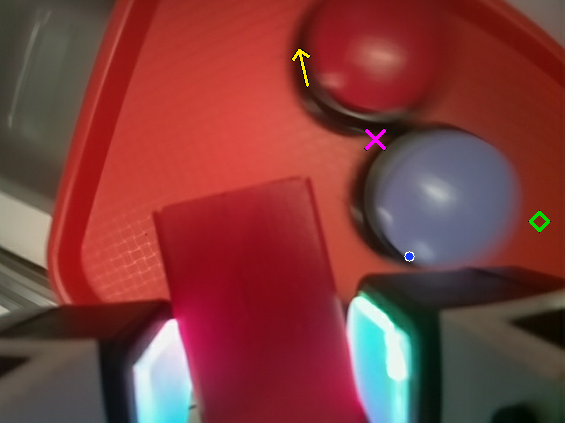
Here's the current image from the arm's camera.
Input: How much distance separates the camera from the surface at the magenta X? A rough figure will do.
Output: ~17 cm.
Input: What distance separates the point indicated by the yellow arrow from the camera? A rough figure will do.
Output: ~16 cm.
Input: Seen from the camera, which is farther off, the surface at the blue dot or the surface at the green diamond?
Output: The surface at the green diamond.
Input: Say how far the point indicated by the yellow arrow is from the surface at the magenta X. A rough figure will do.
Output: ~7 cm.
